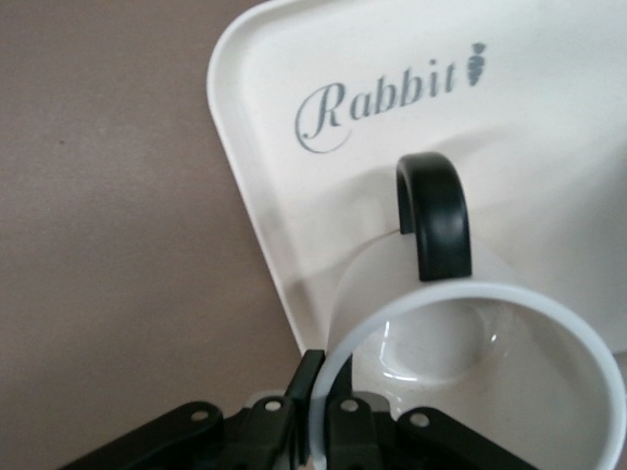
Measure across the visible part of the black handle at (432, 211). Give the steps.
Actual size ≈ 3.9 cm
Endpoints: (426, 153), (440, 279)
Size in pixels = √((440 - 426)² + (279 - 153)²) = 127 px
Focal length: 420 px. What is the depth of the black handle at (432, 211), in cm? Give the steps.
Depth = focal length · actual size / size in pixels = 420 · 3.9 / 127 = 12.9 cm
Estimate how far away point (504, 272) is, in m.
0.14
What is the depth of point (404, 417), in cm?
11.3
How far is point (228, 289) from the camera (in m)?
0.21
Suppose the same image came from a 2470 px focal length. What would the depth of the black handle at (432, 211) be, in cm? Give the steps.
Depth = focal length · actual size / size in pixels = 2470 · 3.9 / 127 = 75.9 cm
